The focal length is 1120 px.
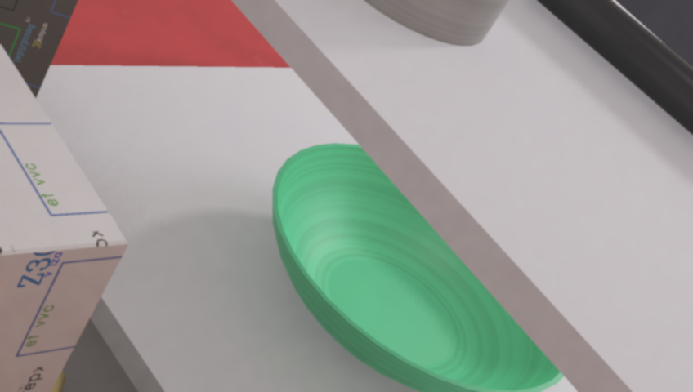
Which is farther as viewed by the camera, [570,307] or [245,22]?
[245,22]

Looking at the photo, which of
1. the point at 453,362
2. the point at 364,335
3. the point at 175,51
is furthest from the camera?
the point at 175,51

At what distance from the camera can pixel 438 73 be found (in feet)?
1.520

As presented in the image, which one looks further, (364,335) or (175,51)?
(175,51)

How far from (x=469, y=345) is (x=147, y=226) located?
7.69 inches

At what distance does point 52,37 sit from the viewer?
1.458 feet

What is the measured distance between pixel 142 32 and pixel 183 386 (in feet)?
1.109

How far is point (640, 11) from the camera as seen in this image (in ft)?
7.058

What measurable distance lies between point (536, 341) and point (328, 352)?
226 mm

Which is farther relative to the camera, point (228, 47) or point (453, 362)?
point (228, 47)

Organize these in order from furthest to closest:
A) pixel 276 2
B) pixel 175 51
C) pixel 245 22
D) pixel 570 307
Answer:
pixel 245 22
pixel 175 51
pixel 276 2
pixel 570 307

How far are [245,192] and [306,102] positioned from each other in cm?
14.1

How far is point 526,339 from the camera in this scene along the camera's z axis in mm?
640

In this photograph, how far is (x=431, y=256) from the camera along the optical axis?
2.237 feet

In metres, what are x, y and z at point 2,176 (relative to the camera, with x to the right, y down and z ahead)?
(-0.093, -0.005, 0.302)

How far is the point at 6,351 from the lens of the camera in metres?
0.311

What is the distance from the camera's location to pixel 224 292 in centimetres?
57.8

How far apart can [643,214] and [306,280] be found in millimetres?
168

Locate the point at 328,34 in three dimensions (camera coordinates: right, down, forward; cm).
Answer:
(-0.7, -6.3, 44.0)

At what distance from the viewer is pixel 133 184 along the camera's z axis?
24.03 inches

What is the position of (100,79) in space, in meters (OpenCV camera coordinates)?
(-0.148, -0.070, 0.673)

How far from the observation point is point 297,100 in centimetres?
77.4
